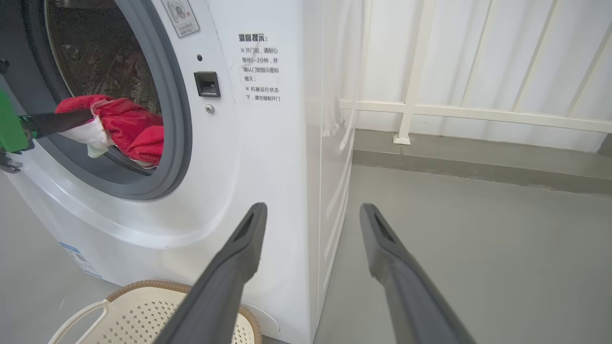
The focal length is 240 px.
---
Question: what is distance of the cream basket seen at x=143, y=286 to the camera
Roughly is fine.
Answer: 41 centimeters

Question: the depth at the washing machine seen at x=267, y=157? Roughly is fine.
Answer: 21 centimeters

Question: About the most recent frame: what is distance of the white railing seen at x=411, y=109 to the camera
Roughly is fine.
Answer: 98 centimeters

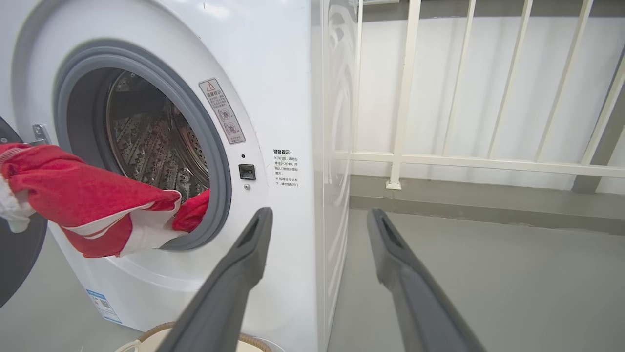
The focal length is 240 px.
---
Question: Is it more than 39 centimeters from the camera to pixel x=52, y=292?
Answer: Yep

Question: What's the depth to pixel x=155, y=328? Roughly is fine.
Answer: 46 centimeters

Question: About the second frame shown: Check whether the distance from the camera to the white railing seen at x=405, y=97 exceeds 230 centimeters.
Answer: Nope

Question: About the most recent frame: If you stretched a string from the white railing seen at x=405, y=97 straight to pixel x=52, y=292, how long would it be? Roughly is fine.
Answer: 146 centimeters

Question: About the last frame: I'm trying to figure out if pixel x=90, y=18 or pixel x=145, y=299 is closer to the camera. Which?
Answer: Pixel x=90, y=18

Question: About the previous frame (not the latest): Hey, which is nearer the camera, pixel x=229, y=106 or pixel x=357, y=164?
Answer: Pixel x=229, y=106

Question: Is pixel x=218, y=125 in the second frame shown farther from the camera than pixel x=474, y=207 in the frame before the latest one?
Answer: Nope

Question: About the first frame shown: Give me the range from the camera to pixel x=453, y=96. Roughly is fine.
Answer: 101 centimeters

